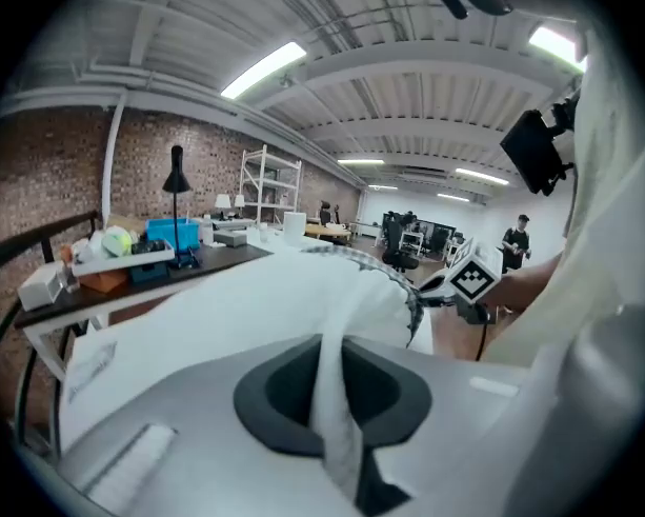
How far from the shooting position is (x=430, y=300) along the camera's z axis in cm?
27.4

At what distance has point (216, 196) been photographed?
2332mm

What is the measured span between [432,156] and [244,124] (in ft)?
14.33

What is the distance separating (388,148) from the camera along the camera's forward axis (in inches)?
140.44

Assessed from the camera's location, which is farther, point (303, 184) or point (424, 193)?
point (424, 193)

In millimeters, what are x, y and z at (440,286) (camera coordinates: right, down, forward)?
(229, 56, 267)

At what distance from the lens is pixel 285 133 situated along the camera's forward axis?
2724mm

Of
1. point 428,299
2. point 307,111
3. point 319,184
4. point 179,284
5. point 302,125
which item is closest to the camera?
point 428,299

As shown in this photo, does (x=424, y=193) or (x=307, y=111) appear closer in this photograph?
(x=307, y=111)

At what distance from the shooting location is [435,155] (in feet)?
10.39

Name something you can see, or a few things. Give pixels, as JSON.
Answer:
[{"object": "white pillow fabric", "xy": [334, 403]}]

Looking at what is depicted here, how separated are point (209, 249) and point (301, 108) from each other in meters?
3.16

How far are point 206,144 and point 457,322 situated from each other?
179.09 inches

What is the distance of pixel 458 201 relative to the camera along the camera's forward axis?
14.489 feet

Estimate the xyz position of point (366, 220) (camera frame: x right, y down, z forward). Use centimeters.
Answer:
(171.3, -147.1, 595.0)

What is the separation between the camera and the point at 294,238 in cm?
109.8

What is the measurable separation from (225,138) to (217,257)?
2740 millimetres

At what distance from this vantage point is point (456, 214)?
456.8 cm
